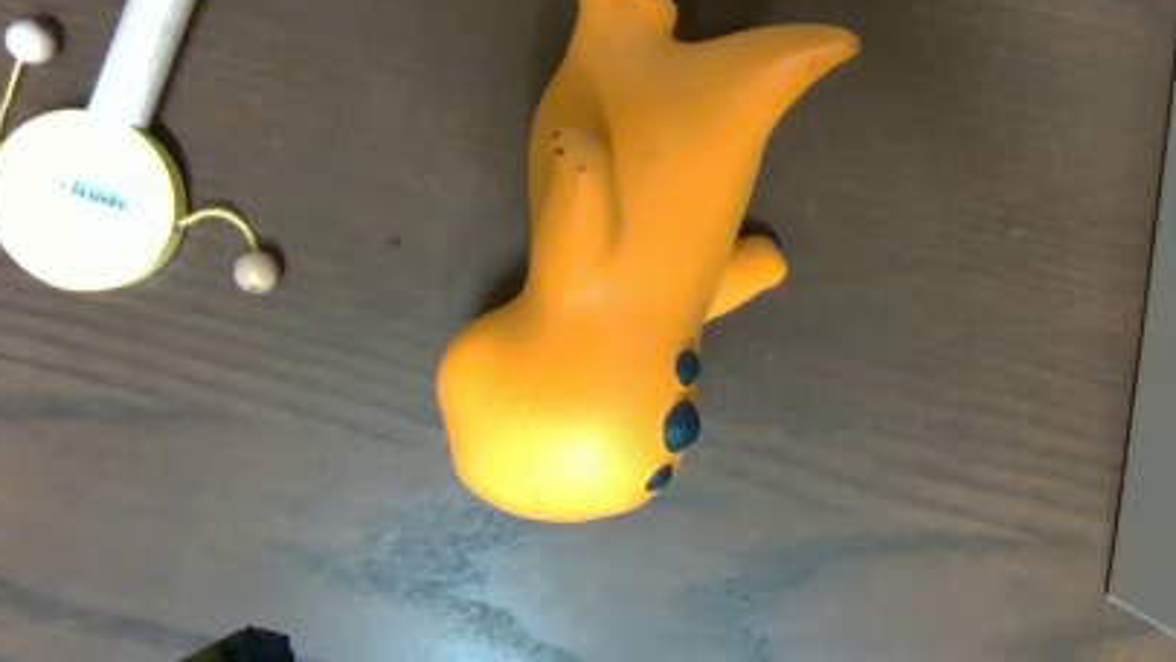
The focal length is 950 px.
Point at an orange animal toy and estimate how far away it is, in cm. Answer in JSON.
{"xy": [567, 381], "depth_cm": 22.8}
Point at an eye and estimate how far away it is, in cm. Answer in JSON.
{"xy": [683, 419], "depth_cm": 23.6}
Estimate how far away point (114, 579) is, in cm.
27.5
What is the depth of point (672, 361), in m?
0.234
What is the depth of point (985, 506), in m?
0.309
